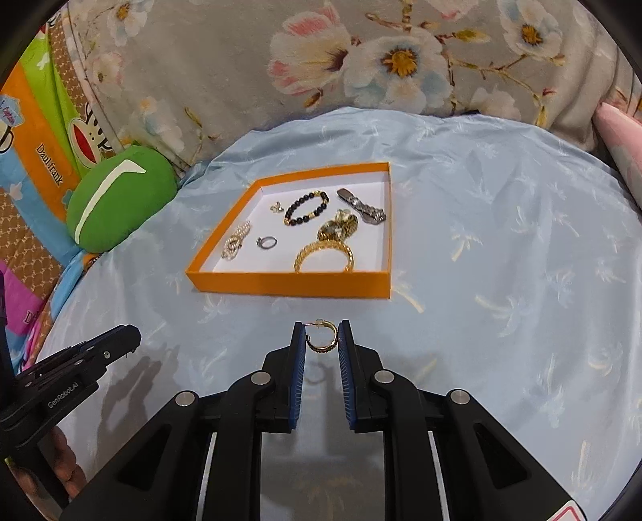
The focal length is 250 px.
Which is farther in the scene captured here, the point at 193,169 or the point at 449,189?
the point at 193,169

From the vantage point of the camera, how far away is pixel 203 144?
522 millimetres

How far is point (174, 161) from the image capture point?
559 millimetres

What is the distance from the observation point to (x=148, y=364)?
19.8cm

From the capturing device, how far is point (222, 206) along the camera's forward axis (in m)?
0.401

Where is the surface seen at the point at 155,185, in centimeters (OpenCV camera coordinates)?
(-42.5, -21.5, 50.0)

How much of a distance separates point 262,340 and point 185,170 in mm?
617

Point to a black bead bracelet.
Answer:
(306, 209)

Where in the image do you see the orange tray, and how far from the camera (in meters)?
(289,280), 0.204 meters

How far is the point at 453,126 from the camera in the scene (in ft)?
1.148

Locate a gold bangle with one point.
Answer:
(324, 256)

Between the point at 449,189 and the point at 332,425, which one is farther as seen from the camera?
the point at 449,189

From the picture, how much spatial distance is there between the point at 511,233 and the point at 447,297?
11.6cm

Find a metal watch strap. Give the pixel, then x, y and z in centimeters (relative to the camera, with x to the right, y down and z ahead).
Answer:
(361,207), at (4.5, -7.3, 28.4)

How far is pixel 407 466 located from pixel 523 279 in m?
0.203

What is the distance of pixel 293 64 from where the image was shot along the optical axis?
0.358 metres

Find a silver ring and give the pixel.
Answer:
(266,241)

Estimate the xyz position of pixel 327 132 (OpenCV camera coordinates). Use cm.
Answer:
(0.8, -25.0, 40.2)

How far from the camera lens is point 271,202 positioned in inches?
14.21

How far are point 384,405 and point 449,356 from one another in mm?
106

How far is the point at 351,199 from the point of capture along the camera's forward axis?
0.300 m

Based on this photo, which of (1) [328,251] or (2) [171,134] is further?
(2) [171,134]
